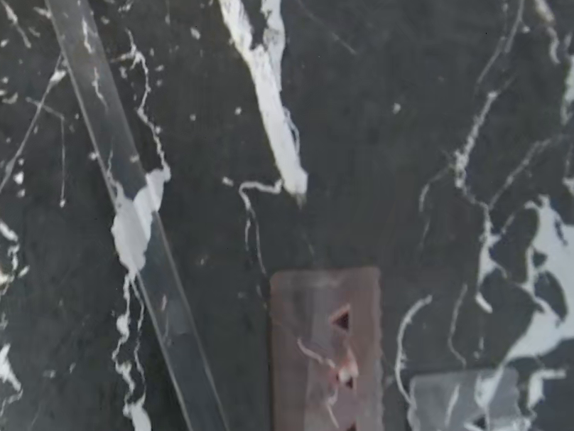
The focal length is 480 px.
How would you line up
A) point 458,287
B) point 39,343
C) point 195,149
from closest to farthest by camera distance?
point 39,343 → point 195,149 → point 458,287

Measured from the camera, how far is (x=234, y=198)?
14.0 centimetres

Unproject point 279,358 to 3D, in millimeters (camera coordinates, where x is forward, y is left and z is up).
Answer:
(140, 3, -38)

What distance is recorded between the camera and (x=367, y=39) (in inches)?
6.24

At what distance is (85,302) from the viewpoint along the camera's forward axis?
122mm

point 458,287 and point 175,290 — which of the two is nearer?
point 175,290

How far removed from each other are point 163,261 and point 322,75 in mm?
67

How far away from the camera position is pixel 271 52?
0.486ft

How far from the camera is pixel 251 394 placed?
136 millimetres

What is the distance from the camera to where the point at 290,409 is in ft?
0.458

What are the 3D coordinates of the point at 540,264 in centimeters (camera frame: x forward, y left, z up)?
(17.0, -6.9, -1.5)

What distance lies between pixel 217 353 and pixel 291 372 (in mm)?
22

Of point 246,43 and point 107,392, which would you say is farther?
point 246,43

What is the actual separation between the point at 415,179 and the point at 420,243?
0.056ft

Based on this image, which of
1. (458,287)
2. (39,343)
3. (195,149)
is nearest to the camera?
(39,343)

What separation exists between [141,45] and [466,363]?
127 mm

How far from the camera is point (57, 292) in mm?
119

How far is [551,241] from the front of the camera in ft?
0.565

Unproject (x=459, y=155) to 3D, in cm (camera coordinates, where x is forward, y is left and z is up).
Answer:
(16.5, -4.6, 1.4)

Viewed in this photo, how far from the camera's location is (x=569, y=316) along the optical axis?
0.172 m

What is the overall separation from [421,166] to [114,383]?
10.6 cm

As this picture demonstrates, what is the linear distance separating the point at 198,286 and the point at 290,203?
0.034 metres
